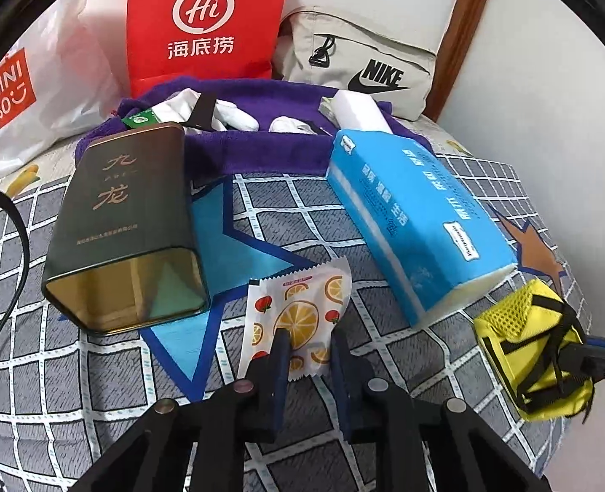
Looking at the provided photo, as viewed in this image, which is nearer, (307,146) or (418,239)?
(418,239)

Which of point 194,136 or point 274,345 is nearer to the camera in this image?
point 274,345

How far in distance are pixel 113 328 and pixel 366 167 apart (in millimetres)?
190

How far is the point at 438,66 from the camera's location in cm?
50.5

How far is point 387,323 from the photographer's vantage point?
0.148 meters

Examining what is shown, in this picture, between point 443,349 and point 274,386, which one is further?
point 443,349

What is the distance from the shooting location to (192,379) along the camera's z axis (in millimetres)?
108

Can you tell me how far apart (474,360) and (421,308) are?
6.7 centimetres

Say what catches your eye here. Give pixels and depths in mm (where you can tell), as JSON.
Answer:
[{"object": "fruit-print sachet", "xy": [300, 311], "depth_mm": 115}, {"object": "dark green open tin", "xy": [123, 214], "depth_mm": 92}, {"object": "red bag", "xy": [203, 33]}, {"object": "checked bedspread", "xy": [102, 399]}, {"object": "Miniso bag", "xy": [30, 92]}, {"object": "Nike bag", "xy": [363, 71], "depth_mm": 350}]

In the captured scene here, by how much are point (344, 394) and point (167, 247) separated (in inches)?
3.21

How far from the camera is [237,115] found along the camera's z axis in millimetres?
247

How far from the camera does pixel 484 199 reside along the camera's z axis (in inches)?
11.76

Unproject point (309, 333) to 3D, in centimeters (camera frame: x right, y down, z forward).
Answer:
(0.3, 4.0, 11.4)

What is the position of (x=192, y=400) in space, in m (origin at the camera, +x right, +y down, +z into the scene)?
(-0.054, 0.072, 0.100)

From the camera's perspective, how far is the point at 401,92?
0.397 m

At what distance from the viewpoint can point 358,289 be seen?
0.160 m

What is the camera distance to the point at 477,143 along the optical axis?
0.527 metres

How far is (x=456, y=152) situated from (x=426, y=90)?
14.9 centimetres
